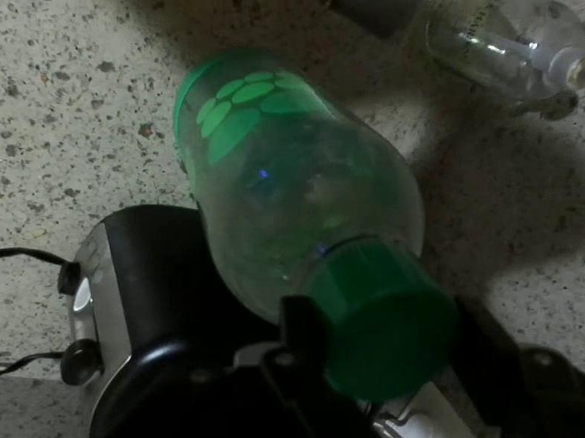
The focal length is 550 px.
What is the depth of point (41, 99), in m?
0.41
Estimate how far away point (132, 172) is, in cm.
46.6
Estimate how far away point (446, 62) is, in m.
0.47
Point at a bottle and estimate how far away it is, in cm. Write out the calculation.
Pixel: (301, 180)
Endpoints: (212, 257), (418, 189)
Size in pixels = sqrt((418 - 212)^2 + (257 - 189)^2) = 217 px
Actual size: about 7.8 cm
Distance from the camera = focal length * actual size / size in pixels = 550 * 7.8 / 217 = 19.8 cm
